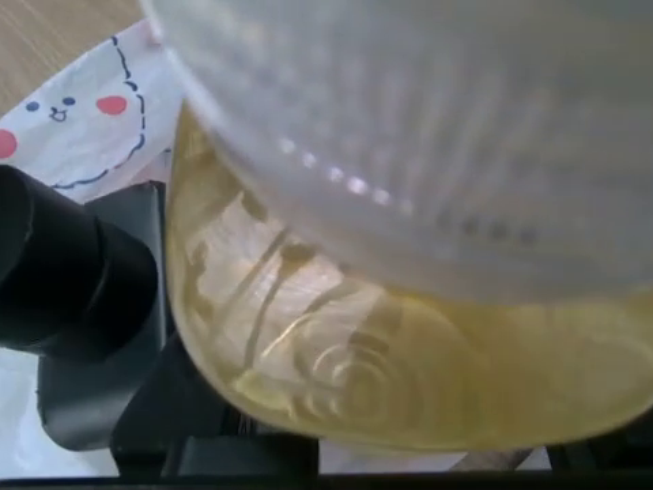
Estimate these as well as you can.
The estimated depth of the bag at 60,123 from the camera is 19 cm.
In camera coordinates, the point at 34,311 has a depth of 9 cm.
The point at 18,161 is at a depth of 18 cm.
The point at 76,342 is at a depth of 10 cm.
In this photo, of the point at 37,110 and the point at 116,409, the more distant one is the point at 37,110.
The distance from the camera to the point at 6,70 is 36 cm.
